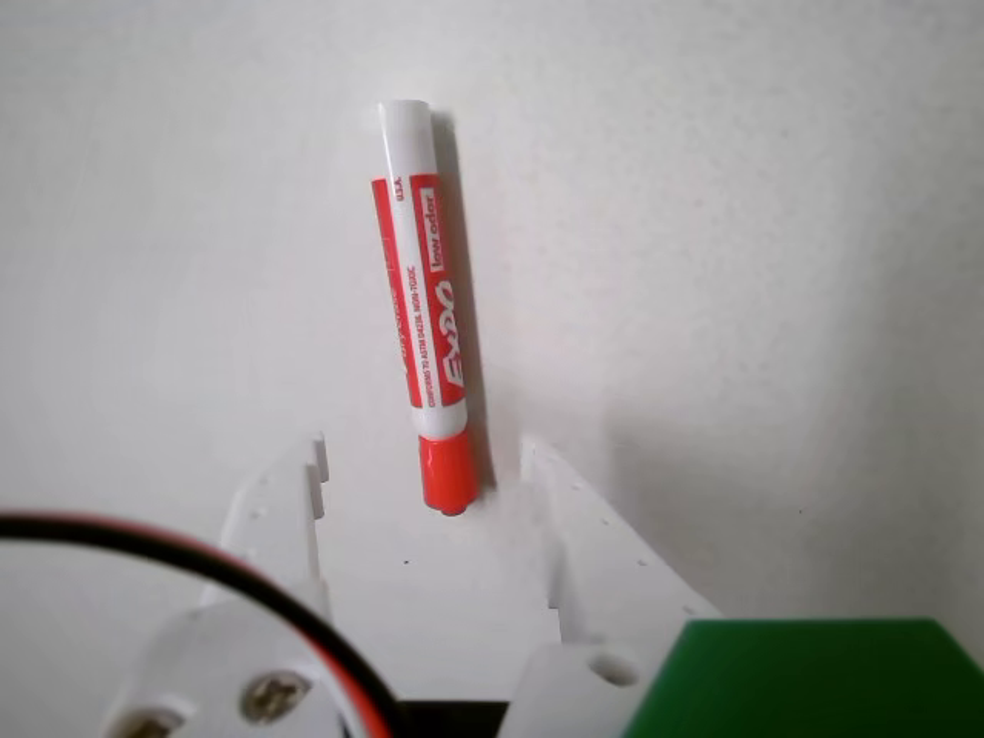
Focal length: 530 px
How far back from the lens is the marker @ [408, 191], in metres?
0.136
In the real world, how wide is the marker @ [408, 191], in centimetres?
1.7
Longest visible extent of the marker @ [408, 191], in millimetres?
117
